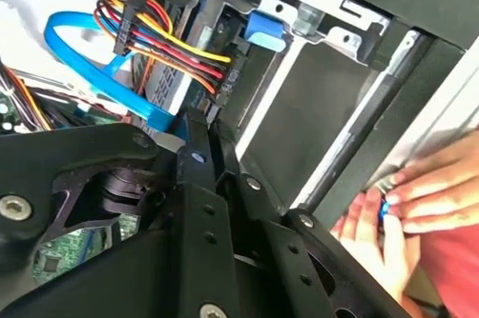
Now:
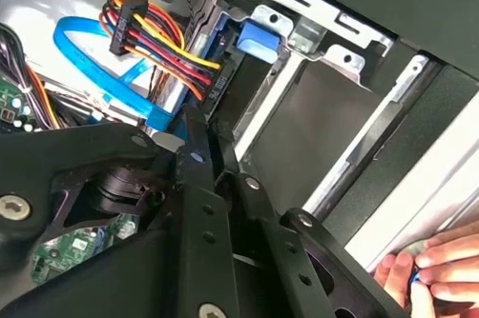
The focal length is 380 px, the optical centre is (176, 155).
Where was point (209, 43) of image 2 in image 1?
[212, 34]
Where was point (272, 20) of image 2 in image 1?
[277, 10]
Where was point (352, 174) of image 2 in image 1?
[354, 143]
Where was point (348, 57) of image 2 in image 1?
[347, 37]
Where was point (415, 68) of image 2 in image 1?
[408, 42]
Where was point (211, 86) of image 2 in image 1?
[223, 79]
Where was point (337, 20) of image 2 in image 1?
[341, 7]
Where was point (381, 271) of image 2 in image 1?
[354, 209]
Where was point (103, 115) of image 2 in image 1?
[90, 106]
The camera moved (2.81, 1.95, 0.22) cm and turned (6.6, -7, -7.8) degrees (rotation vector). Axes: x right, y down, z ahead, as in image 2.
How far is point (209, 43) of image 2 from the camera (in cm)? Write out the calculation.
Same point in image 1: (212, 34)
Lens distortion: small
Corrected for the turn = (212, 34) rotated by (-6.6, 7, 7.8) degrees = (271, 88)
Disparity in x = 271 - 209 = 62 px
Pixels from centre = 271 - 176 = 95 px
Depth = (focal length × move right - pixels from centre × move ahead) / disparity = (380 × 2.81 - 95 × 0.22) / 62 = (1067.8 - 20.9) / 62 = 1046.9 / 62 = 16.9 cm
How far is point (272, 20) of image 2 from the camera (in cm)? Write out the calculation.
Same point in image 1: (277, 10)
Lens distortion: small
Corrected for the turn = (277, 10) rotated by (-6.6, 7, 7.8) degrees = (340, 71)
Disparity in x = 340 - 272 = 68 px
Pixels from centre = 340 - 176 = 164 px
Depth = (focal length × move right - pixels from centre × move ahead) / disparity = (380 × 2.81 - 164 × 0.22) / 68 = (1067.8 - 36.08) / 68 = 1031.72 / 68 = 15.2 cm
